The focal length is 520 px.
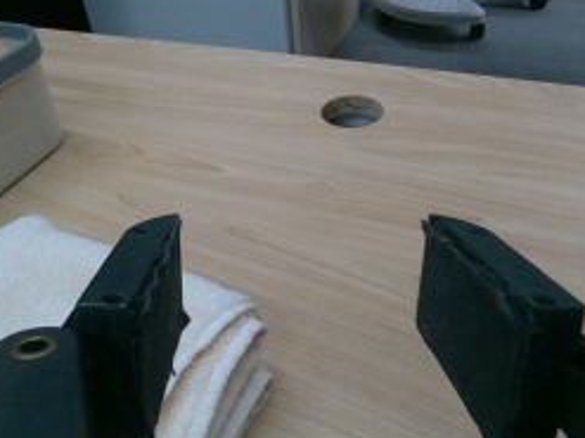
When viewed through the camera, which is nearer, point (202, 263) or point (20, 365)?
point (20, 365)

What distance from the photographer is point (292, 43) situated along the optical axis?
152.7 centimetres

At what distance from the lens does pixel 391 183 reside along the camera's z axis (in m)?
0.343

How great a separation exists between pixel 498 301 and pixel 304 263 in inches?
8.62

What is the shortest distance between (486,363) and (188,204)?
281 mm

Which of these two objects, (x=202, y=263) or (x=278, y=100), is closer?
(x=202, y=263)

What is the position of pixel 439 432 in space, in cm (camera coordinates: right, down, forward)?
(6.1, 8.9, 21.8)

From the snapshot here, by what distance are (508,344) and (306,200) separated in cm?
26.4

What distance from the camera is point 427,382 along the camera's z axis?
0.773ft

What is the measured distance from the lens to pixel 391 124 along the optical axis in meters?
0.394

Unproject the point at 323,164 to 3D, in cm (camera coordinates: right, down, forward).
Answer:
(2.1, -3.8, 36.3)

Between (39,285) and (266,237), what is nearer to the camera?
(39,285)

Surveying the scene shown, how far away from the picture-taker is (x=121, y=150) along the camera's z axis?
0.396 meters

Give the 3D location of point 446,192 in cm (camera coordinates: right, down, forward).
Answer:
(9.6, -1.6, 33.1)

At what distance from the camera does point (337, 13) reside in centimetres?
175.7

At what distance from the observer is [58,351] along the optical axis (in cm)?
6.4

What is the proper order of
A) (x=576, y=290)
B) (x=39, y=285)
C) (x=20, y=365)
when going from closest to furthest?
(x=20, y=365) → (x=39, y=285) → (x=576, y=290)

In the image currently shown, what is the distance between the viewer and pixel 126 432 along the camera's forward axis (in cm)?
7.3

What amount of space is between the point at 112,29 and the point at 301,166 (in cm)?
146.4

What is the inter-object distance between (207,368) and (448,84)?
1.099 feet

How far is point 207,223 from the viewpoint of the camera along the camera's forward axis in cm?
32.5

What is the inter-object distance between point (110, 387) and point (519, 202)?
0.300 meters

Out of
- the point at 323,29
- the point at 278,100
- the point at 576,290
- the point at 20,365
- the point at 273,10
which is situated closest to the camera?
the point at 20,365
